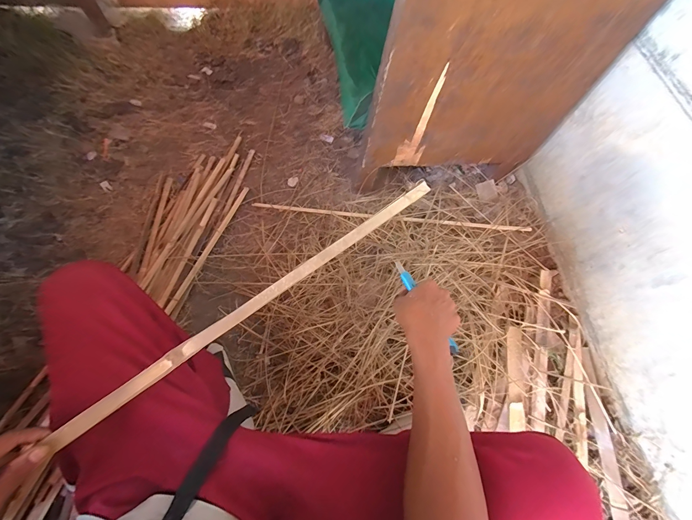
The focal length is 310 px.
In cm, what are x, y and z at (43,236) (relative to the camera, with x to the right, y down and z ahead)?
(-86.6, -6.7, 88.8)

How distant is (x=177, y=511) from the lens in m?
0.38

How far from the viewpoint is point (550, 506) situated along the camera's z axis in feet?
1.02

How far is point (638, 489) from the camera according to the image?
64.3 centimetres

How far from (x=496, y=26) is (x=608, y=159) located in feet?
1.38

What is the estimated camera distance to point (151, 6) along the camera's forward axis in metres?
1.23

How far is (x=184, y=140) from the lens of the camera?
1042 mm

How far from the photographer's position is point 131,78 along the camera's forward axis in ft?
3.63

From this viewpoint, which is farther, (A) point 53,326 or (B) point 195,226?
(B) point 195,226

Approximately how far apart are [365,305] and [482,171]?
67.4 centimetres

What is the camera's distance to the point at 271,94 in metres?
1.11

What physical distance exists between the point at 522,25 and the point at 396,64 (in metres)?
0.24

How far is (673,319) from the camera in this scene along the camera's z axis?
595 millimetres

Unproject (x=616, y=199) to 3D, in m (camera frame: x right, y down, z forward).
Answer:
(0.618, -0.138, 0.709)

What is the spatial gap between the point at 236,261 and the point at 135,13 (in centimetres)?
113.3

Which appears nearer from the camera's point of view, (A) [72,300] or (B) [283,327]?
(A) [72,300]

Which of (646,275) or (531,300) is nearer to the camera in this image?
(646,275)

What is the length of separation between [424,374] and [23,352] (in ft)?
3.22

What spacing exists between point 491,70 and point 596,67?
25.1cm

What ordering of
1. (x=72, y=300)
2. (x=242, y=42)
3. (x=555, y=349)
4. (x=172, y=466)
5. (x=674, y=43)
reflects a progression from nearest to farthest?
(x=172, y=466) → (x=72, y=300) → (x=674, y=43) → (x=555, y=349) → (x=242, y=42)

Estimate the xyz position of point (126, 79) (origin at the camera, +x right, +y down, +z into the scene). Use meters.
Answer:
(-0.784, -0.642, 1.106)

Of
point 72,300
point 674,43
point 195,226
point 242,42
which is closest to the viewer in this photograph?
point 72,300

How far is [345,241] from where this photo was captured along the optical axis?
1.693 feet
